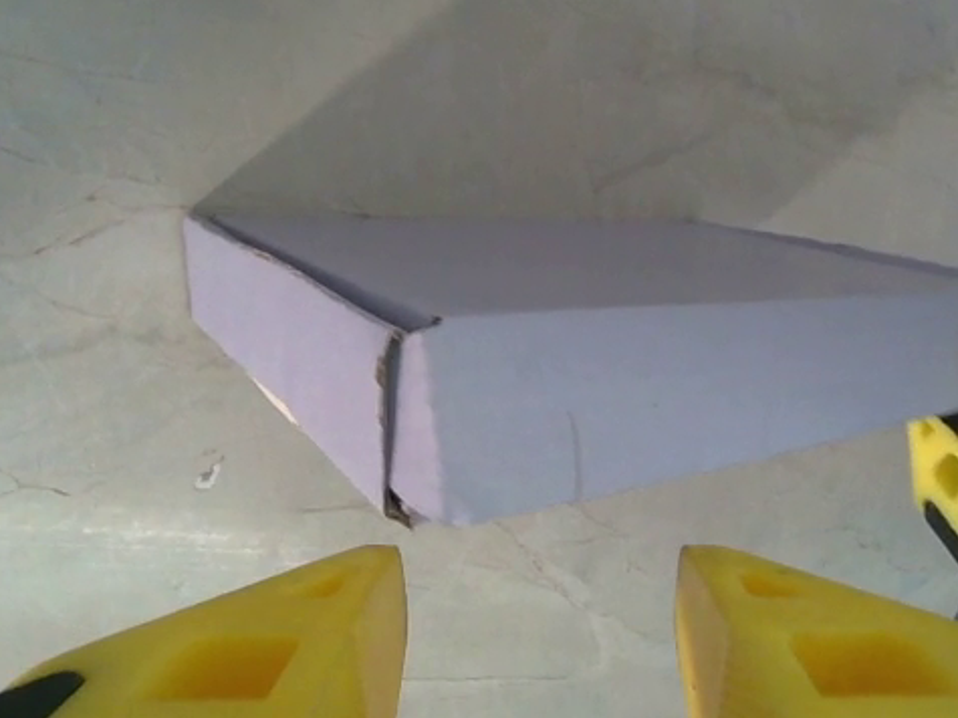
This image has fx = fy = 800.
Distance from the jaw tips to the box at pixel (481, 372) along the approach axis?
Roughly 30 mm
Please check if the fingers are aligned to the box at pixel (481, 372) within 32 mm.
Yes
